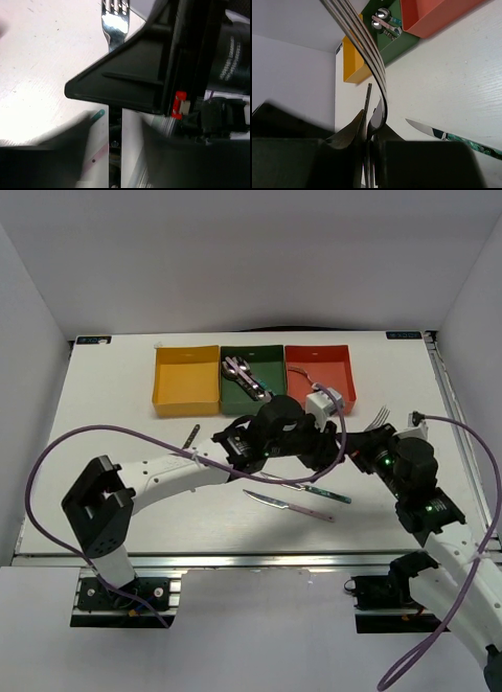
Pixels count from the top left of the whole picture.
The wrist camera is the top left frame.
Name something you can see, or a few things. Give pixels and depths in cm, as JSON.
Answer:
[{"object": "fork", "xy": [114, 25], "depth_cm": 13.3}]

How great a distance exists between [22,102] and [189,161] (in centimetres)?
32.3

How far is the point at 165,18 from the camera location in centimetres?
11.3

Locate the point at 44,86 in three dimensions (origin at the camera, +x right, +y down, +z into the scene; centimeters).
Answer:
(-16.0, -1.5, 31.4)

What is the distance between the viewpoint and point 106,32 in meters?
0.136

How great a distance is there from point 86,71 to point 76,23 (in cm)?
30.9

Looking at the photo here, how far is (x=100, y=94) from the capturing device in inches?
5.03

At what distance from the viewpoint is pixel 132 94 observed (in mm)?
126

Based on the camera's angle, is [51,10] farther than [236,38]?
Yes

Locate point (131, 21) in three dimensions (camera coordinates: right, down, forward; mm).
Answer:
(19, -206, 459)

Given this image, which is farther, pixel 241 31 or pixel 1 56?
pixel 1 56

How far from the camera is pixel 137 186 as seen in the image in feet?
1.100

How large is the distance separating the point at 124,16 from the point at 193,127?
1.053 feet

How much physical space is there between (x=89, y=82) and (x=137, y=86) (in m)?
0.038

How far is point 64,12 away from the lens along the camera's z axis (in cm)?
37.9

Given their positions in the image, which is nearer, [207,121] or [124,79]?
[124,79]

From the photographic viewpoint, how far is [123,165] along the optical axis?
33.5 cm

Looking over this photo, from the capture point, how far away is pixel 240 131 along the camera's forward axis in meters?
0.286
